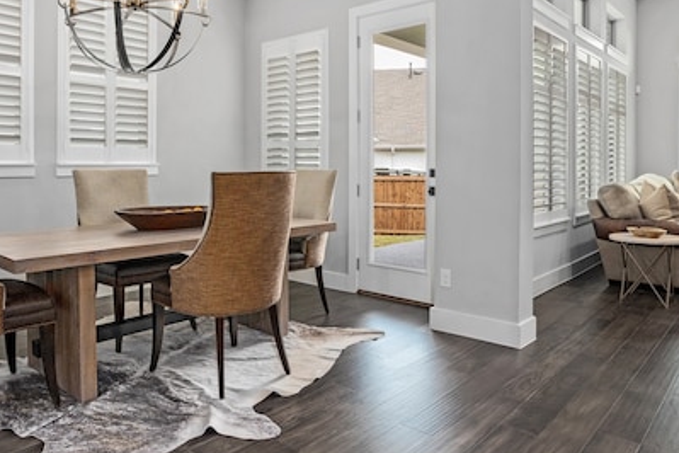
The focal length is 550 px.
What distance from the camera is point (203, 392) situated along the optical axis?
2.67 metres

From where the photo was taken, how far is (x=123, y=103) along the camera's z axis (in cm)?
454

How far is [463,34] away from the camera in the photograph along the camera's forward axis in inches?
139

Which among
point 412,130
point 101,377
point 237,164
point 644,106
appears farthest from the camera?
point 644,106

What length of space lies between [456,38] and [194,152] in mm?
2727

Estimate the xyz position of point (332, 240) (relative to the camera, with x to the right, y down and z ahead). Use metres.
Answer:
(-0.07, 0.12, 4.97)

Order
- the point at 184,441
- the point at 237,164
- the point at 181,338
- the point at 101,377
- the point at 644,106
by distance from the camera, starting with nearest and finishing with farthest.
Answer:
1. the point at 184,441
2. the point at 101,377
3. the point at 181,338
4. the point at 237,164
5. the point at 644,106

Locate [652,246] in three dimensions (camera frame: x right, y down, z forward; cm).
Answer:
(262, 15, 481)

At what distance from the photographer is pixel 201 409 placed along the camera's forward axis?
8.20ft

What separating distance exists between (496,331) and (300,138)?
99.0 inches

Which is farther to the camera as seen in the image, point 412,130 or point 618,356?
point 412,130

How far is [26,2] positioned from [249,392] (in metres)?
3.28

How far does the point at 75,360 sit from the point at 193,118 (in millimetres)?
3036

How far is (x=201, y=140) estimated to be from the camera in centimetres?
521

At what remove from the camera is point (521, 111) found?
11.0 ft

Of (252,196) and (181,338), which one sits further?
(181,338)

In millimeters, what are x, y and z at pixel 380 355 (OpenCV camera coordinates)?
(227, 726, 3262)

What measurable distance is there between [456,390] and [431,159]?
1936mm

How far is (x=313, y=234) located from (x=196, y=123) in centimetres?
221

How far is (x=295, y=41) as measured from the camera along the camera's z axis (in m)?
5.03

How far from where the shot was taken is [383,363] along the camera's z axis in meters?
3.12

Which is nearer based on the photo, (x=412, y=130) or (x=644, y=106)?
(x=412, y=130)

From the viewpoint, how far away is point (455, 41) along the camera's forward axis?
358 centimetres
